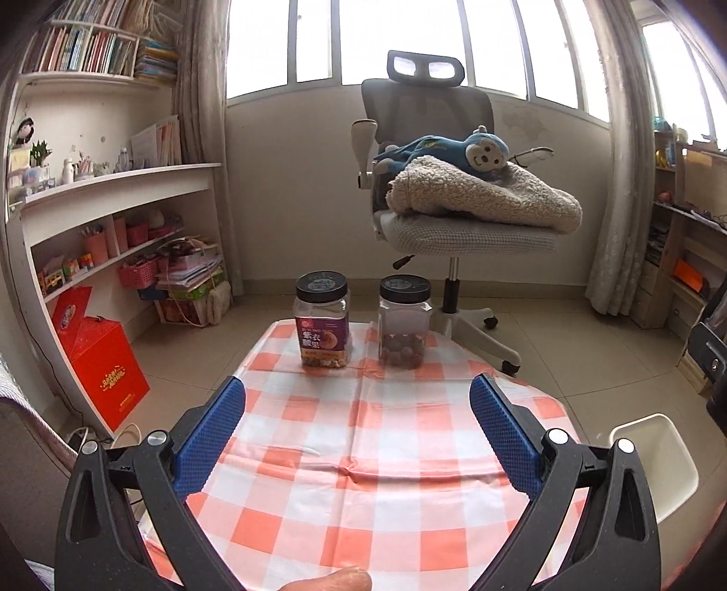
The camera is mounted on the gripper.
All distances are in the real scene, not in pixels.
distance between pixel 560,292 and pixel 268,501 - 1683 mm
farther from viewpoint pixel 268,501 vs pixel 328,278 - pixel 328,278
depth order pixel 560,292 vs pixel 578,182 - farther - pixel 560,292
